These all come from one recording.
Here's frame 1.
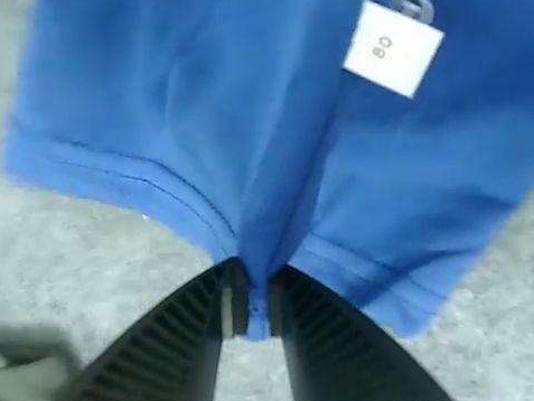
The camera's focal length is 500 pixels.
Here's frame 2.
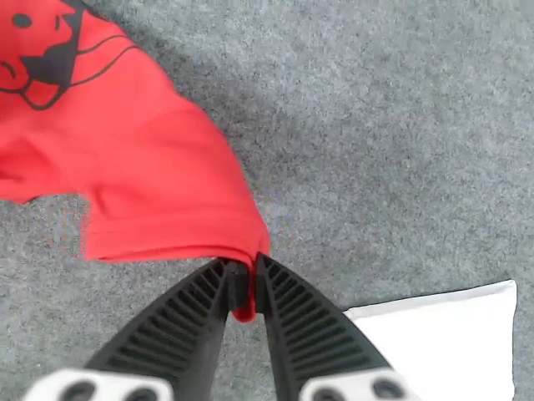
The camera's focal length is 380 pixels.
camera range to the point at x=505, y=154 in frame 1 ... 15.2 centimetres
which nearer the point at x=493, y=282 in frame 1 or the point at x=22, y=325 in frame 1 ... the point at x=493, y=282 in frame 1
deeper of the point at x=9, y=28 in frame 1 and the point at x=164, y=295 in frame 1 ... the point at x=164, y=295 in frame 1
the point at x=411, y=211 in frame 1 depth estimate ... 16.2 centimetres
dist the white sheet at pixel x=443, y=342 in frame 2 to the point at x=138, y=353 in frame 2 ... 31.7 centimetres
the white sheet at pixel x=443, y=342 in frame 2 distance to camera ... 33.1 centimetres
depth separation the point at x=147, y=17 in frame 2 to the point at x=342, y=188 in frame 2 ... 4.4 centimetres
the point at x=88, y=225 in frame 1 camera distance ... 19.3 centimetres
